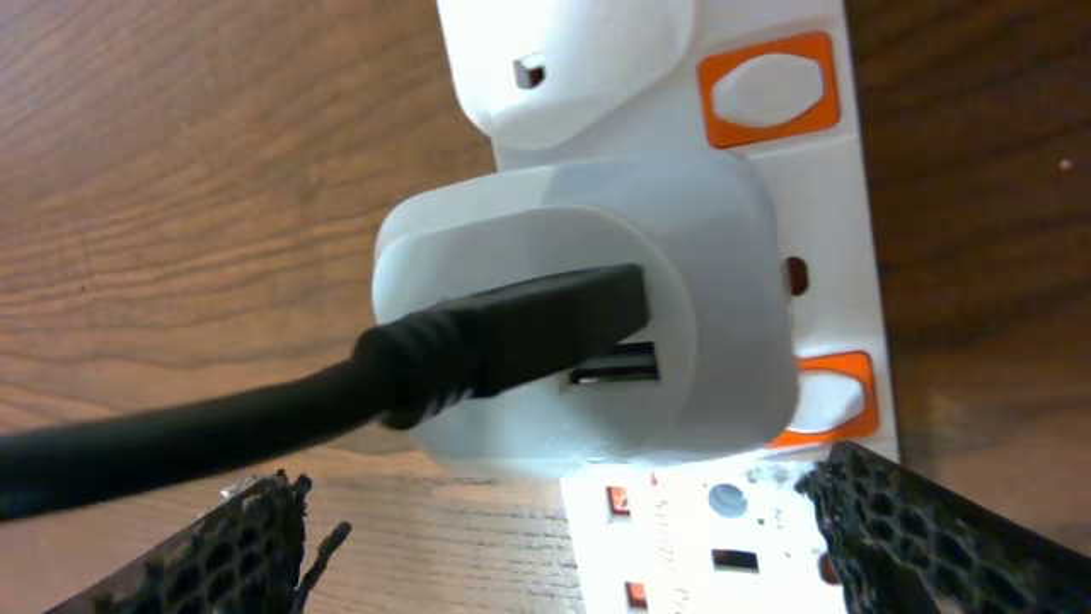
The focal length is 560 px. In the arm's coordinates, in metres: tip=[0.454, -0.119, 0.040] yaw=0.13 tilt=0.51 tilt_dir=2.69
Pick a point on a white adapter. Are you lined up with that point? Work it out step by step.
White adapter: pixel (672, 214)
Spot straight below the gripper: (626, 413)
Error right in the picture: about 0.023 m
Error up in the picture: about 0.049 m
Picture right, in the arm's axes = (cos(yaw), sin(yaw)) = (cos(0.13), sin(0.13)) = (0.992, 0.130)
Picture up, in the arm's axes = (-sin(yaw), cos(yaw)) = (-0.130, 0.992)
Move = error right * picture right + error up * picture up = 0.023 * (0.992, 0.130) + 0.049 * (-0.130, 0.992) = (0.016, 0.052) m
Goal = tip + move = (0.454, -0.119) + (0.016, 0.052) = (0.470, -0.067) m
Distance to move = sqrt(0.016^2 + 0.052^2) = 0.054 m
Lined up (within 0.02 m)? 0.054 >= 0.02, so no
